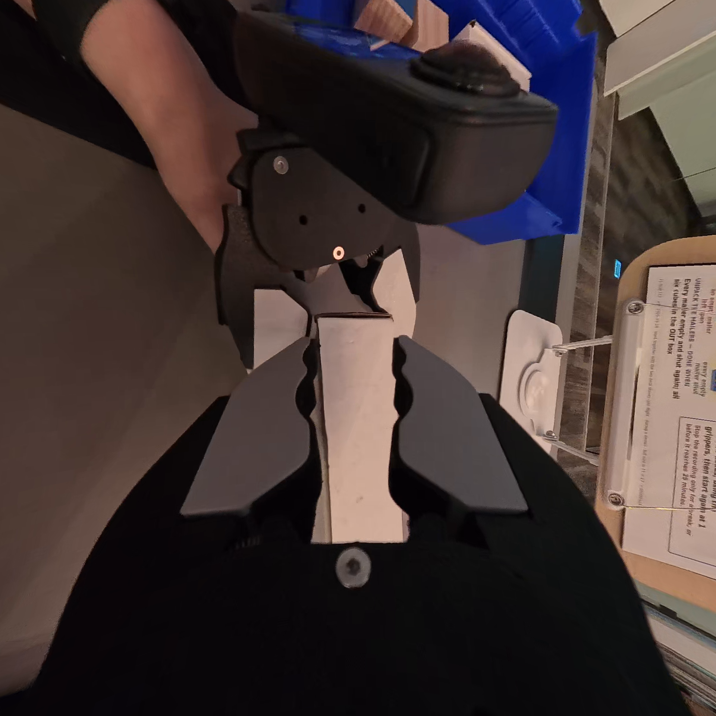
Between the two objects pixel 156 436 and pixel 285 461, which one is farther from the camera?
pixel 156 436

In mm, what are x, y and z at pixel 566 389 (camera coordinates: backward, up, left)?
(-2155, -223, -1496)

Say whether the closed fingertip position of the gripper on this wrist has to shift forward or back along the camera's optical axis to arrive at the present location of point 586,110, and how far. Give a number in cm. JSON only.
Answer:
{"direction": "forward", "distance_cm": 16.6}

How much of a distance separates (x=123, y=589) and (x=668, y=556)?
42.4 cm

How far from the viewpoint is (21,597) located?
16.9 centimetres

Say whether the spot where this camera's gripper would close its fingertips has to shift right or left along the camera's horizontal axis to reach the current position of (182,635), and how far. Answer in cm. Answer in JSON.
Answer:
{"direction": "left", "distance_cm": 2.4}

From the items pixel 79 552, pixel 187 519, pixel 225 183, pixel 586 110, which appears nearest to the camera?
pixel 187 519

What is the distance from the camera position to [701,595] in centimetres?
26.8

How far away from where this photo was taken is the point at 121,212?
18.7 centimetres

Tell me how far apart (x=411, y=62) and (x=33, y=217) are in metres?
0.216

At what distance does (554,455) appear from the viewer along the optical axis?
52.1cm

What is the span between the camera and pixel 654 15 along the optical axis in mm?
2158

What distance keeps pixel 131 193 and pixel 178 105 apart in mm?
83

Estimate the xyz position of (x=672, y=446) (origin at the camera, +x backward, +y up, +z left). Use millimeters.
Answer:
(-284, -84, -297)

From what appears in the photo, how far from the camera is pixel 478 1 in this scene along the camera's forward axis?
0.286 metres

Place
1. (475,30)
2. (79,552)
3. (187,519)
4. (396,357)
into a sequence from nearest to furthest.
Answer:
1. (187,519)
2. (396,357)
3. (79,552)
4. (475,30)

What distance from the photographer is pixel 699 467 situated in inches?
10.78

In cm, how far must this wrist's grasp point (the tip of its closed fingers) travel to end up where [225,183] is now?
10.0

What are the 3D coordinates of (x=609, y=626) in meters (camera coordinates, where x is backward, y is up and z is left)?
(-0.047, -0.042, -0.039)

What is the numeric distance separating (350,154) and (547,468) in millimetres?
91

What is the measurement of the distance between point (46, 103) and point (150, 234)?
73 mm

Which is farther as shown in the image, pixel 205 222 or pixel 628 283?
pixel 628 283

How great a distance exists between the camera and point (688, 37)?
200.1cm

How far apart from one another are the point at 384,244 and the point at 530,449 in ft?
0.400

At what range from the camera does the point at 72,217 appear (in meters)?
0.175

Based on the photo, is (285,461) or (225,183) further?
(225,183)

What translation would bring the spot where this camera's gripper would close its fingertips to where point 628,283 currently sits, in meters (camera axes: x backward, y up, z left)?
(-0.174, 0.073, -0.290)
